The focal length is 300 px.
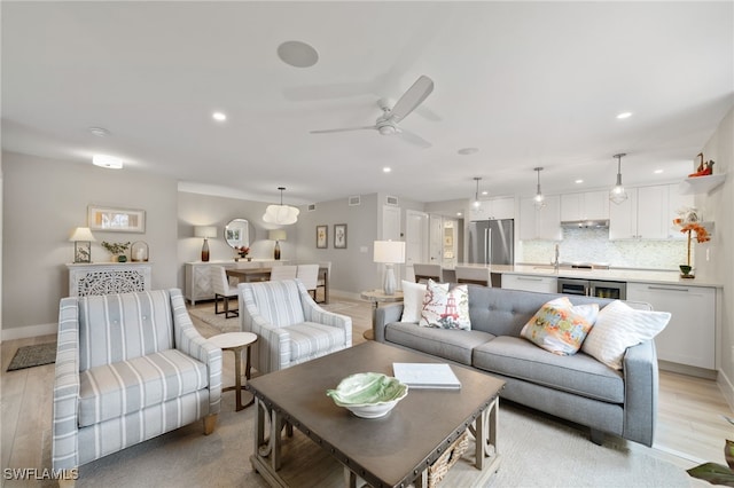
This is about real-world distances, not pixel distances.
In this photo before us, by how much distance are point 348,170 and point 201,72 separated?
8.79ft

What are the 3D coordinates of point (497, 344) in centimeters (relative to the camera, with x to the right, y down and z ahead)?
(100, 77, 231)

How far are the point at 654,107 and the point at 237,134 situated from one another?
375cm

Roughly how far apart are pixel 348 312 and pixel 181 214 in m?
4.13

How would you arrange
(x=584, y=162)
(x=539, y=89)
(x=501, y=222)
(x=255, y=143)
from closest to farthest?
(x=539, y=89), (x=255, y=143), (x=584, y=162), (x=501, y=222)

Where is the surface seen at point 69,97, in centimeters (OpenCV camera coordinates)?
(-236, -116, 237)

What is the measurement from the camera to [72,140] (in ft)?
10.9

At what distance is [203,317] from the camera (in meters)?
4.85

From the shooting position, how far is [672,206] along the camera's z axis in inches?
194

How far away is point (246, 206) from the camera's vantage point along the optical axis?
7.34 m

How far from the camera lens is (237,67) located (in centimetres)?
196

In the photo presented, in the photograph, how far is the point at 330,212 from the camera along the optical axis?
7.39 metres

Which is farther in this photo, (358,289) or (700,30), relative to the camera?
(358,289)

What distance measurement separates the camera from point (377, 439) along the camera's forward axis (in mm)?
1177

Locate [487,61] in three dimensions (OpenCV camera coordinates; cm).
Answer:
(76, -115, 189)

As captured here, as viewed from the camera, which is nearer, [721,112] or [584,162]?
[721,112]

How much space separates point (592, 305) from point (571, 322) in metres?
0.26

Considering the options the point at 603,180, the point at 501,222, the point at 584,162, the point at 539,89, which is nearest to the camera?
the point at 539,89

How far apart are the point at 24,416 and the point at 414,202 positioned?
6807mm

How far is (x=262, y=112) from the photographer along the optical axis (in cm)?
261

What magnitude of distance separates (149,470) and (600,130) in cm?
437

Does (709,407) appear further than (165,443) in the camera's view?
Yes

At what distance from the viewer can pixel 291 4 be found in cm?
146
